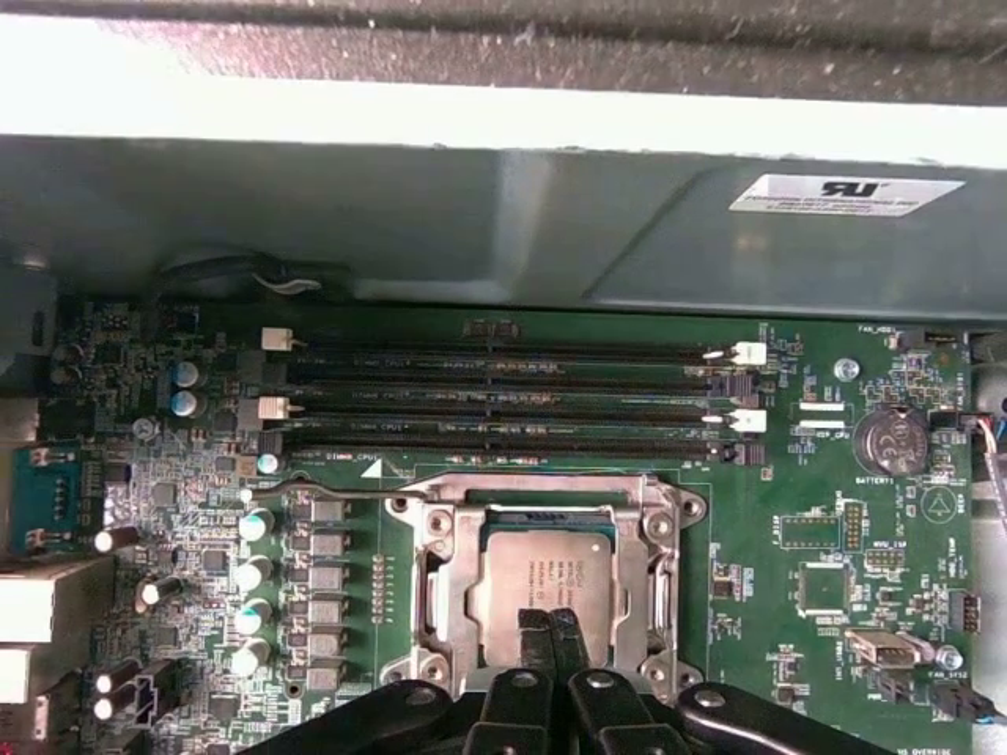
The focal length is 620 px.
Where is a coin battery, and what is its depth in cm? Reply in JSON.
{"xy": [896, 439], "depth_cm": 20.1}
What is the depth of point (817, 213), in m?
0.107
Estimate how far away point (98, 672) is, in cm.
19.3
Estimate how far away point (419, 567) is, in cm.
19.3
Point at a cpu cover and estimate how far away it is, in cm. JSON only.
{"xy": [638, 543], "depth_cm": 19.4}
